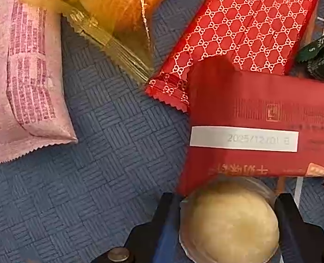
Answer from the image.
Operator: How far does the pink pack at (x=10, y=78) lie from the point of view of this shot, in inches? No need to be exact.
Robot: 4 inches
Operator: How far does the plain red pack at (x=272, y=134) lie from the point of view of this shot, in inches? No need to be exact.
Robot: 4 inches
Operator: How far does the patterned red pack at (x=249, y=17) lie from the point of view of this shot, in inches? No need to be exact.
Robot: 5 inches
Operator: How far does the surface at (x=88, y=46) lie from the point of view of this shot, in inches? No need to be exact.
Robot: 6 inches
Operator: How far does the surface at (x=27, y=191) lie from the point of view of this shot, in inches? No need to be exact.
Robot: 5 inches
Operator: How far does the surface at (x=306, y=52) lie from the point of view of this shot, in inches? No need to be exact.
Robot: 5 inches
